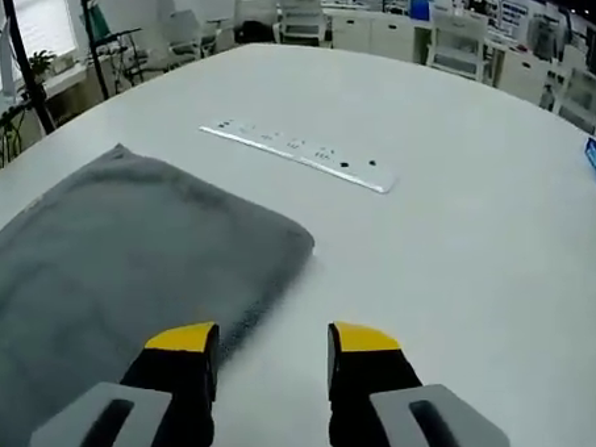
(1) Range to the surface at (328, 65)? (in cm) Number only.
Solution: 61.8
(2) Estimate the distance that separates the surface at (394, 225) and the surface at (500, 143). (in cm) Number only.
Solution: 29.1
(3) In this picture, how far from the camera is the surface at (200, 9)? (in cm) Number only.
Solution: 296.3
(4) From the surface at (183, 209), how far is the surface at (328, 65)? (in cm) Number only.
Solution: 56.0
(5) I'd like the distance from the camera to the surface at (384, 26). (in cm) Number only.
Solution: 187.5
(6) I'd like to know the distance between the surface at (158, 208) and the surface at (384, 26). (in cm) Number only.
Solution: 248.7
